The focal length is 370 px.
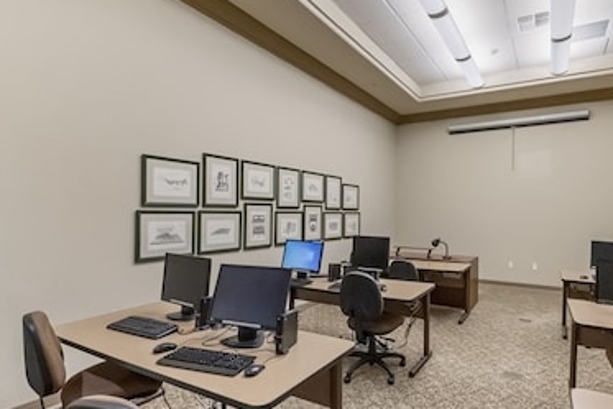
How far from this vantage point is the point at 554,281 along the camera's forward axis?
571cm

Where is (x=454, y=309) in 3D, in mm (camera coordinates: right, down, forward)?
(2146, 1502, 4961)

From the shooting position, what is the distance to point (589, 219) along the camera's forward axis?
213 inches

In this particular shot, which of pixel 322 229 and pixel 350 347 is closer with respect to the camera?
pixel 350 347

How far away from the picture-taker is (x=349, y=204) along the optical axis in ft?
20.2

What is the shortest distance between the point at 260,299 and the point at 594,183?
19.8 ft

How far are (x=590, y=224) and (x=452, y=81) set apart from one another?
3.34 m

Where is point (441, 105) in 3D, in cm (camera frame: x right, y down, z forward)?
(258, -183, 661)

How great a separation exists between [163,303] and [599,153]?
652 cm

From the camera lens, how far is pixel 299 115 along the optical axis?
515 centimetres

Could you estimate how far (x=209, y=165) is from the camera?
3.97 meters

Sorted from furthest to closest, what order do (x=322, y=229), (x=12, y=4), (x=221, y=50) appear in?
1. (x=322, y=229)
2. (x=221, y=50)
3. (x=12, y=4)

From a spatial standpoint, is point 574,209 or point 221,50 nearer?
point 221,50

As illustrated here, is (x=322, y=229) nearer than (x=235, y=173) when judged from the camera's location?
No

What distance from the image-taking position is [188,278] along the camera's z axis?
2670 mm

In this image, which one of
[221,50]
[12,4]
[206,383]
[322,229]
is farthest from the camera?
[322,229]

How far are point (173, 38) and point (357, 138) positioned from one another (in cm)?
343

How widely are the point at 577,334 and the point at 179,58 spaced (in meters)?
4.11

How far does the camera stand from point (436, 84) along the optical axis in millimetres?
6273

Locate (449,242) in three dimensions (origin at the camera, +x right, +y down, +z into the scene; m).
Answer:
(2.86, 0.75, 6.88)

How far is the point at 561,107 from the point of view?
5.72 metres

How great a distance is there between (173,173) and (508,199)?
549 cm

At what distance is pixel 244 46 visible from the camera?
435 cm
